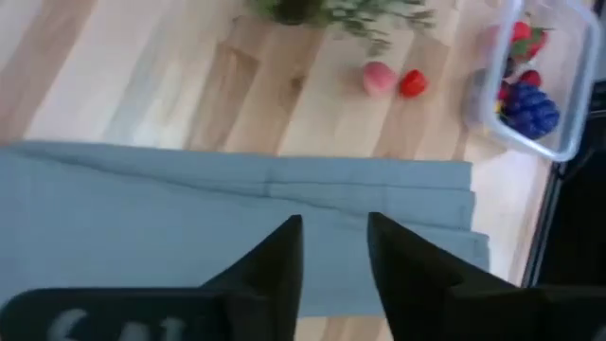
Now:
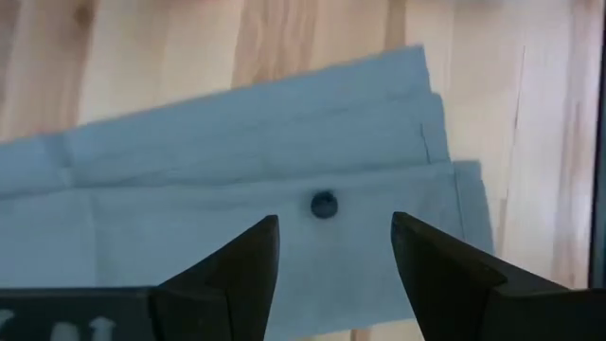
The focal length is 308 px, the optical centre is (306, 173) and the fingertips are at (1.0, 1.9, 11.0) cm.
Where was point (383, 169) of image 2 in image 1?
[440, 227]
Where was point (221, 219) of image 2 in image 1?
[349, 237]
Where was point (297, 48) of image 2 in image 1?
[411, 145]
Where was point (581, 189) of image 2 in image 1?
[522, 260]
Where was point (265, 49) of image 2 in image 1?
[394, 140]
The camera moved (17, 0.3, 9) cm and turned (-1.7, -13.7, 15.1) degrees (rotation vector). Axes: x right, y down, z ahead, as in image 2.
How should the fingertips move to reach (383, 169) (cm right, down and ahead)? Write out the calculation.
Same point in image 1: (440, 227)
Lens distortion: small
Without the rotation = (440, 227) rotated by (1.7, 13.7, -15.1) degrees = (549, 172)
Shift in x = 549 - 383 = 166 px
Pixels from centre = 549 - 306 = 243 px
Depth = (focal length * move right - pixels from centre * move ahead) / shift = (308 * 17 - 243 * 9) / 166 = (5236 - 2187) / 166 = 3049 / 166 = 18.4 cm
Right of the camera = (x - centre x) * depth / focal length = (383 - 306) * 18.4 / 308 = 4.6 cm
Down from the camera = (y - centre y) * depth / focal length = (169 - 173) * 18.4 / 308 = -0.2 cm
Offset = (right, down, depth) - fingertips = (4.6, -0.2, 18.4) - (1.0, 1.9, 11.0) = (3.6, -2.1, 7.4) cm
Between the fingers? no
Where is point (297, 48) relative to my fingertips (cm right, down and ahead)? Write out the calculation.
Same point in image 1: (411, 145)
Lens distortion: small
Without the rotation = (411, 145) rotated by (1.7, 13.7, -15.1) degrees = (488, 92)
Shift in x = 488 - 297 = 191 px
Pixels from centre = 488 - 306 = 182 px
Depth = (focal length * move right - pixels from centre * move ahead) / shift = (308 * 17 - 182 * 9) / 191 = (5236 - 1638) / 191 = 3598 / 191 = 18.8 cm
Right of the camera = (x - centre x) * depth / focal length = (297 - 306) * 18.8 / 308 = -0.5 cm
Down from the camera = (y - centre y) * depth / focal length = (48 - 173) * 18.8 / 308 = -7.6 cm
Offset = (right, down, depth) - fingertips = (-0.5, -7.6, 18.8) - (1.0, 1.9, 11.0) = (-1.5, -9.5, 7.8) cm
Between the fingers? no
